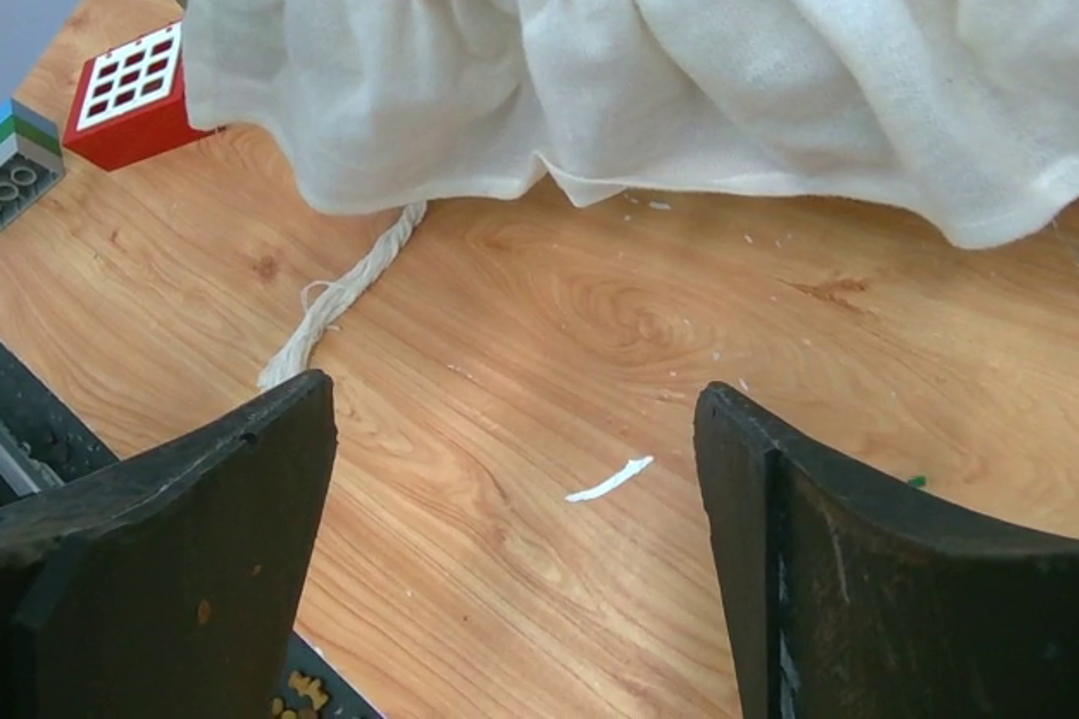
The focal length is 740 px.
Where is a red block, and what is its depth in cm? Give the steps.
Pixel: (126, 128)
Edges: (108, 50), (147, 157)
Size in the image = √((147 - 108)² + (157 - 50)²) = 114 px
Real size ≈ 7.0 cm
Distance from the camera = focal length · real size / size in the image = 740 · 7.0 / 114 = 45.4 cm
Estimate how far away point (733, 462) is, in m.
0.116
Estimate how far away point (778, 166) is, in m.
0.208
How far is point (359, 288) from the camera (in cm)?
33.1
